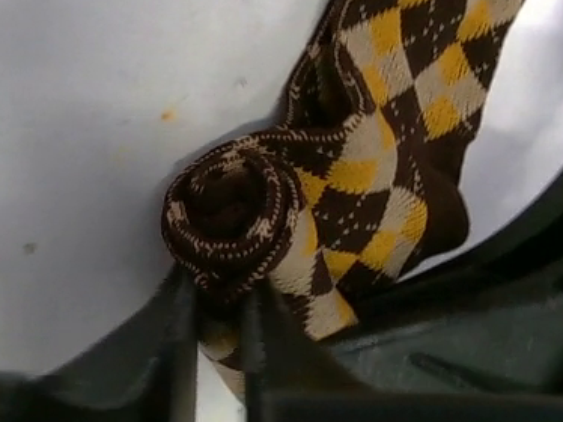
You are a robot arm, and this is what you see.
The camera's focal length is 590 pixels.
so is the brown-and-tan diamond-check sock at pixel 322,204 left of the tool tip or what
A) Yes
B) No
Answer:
B) No
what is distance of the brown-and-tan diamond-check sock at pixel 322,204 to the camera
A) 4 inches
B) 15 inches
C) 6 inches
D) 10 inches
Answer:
C) 6 inches
